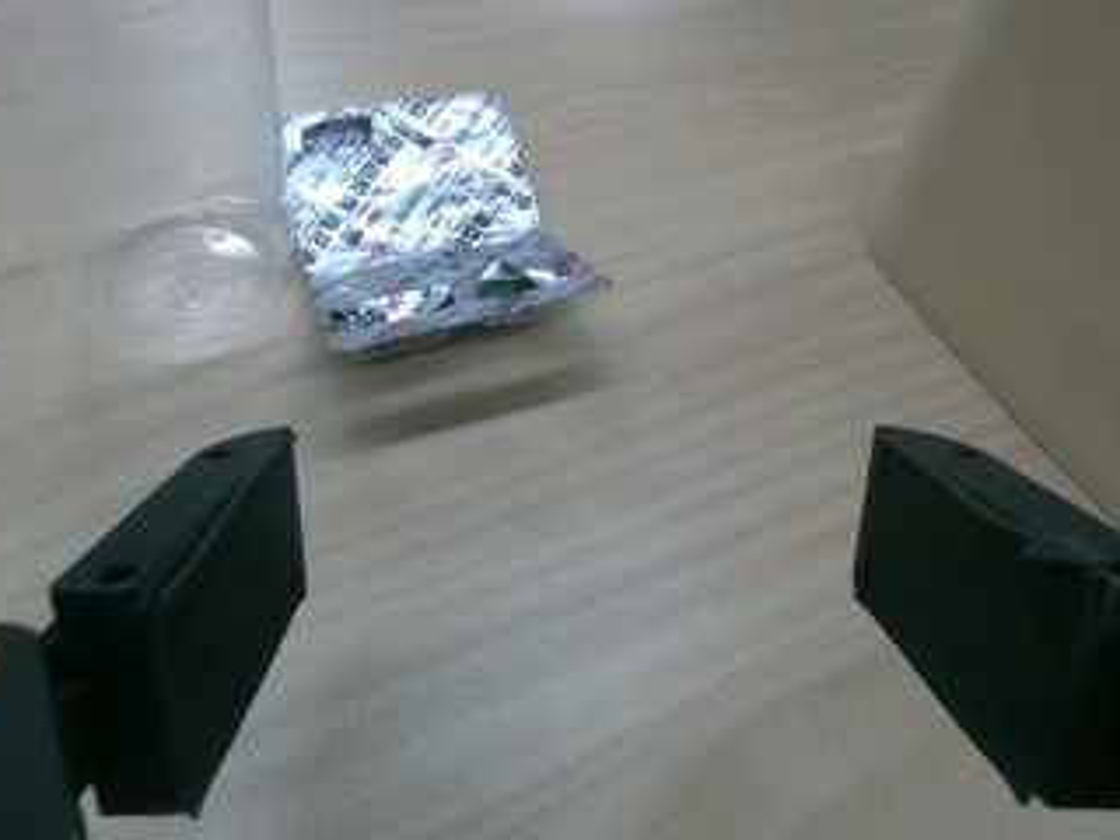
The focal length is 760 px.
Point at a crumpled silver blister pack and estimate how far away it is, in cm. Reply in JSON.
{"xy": [432, 218], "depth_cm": 17.2}
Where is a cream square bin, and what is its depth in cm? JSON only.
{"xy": [1097, 225], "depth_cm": 13.8}
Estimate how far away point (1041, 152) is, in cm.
14.4
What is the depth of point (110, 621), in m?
0.062
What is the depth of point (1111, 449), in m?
0.150
